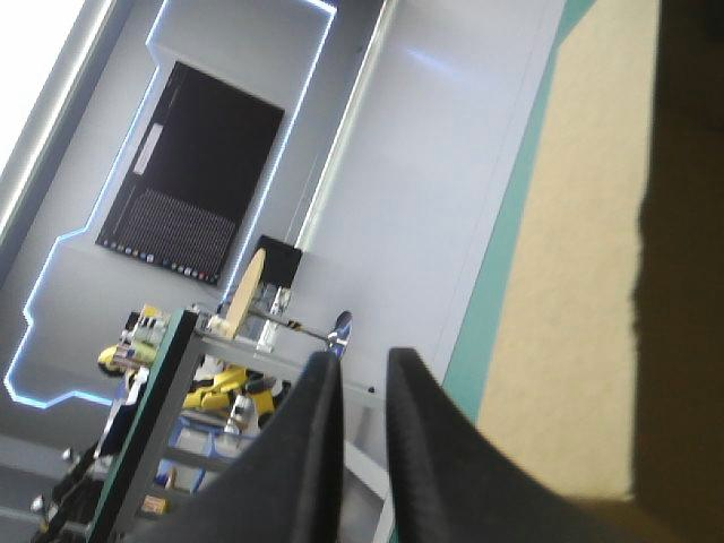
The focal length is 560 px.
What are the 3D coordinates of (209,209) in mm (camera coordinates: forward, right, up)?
(3947, -1040, 239)

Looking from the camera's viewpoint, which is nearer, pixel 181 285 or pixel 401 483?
pixel 401 483

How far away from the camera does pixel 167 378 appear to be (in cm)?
168.3

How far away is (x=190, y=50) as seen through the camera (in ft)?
13.055

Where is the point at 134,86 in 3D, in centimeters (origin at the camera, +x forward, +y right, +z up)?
(393.1, -155.7, 109.8)

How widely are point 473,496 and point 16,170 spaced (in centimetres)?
434.5

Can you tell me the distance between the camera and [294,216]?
407.0 cm

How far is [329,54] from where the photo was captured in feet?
13.703

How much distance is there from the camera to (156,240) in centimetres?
386.6

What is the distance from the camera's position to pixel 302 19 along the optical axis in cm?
415.7

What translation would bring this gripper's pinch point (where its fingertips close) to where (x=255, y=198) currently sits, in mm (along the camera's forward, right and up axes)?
(3908, -739, 358)

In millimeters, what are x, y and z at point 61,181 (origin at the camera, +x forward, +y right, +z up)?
(3805, -1992, 419)

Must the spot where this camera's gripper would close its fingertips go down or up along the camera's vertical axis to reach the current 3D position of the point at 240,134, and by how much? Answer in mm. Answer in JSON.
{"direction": "up", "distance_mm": 820}

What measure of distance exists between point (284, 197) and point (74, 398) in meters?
1.939

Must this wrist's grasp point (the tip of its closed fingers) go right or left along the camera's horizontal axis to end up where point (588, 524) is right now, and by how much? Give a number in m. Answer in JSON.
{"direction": "right", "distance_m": 0.023}

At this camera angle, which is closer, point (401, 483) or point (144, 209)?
point (401, 483)

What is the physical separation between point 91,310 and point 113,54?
1.769m

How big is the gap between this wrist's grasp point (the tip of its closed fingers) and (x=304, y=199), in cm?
399.8

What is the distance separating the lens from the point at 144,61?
12.976 feet

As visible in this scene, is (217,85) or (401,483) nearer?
(401,483)

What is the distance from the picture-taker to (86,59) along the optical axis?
3.883 m

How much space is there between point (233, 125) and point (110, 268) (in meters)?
1.305

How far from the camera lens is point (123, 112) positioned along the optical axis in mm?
3907

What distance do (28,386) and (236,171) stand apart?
1.960 metres

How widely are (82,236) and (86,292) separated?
14.74 inches
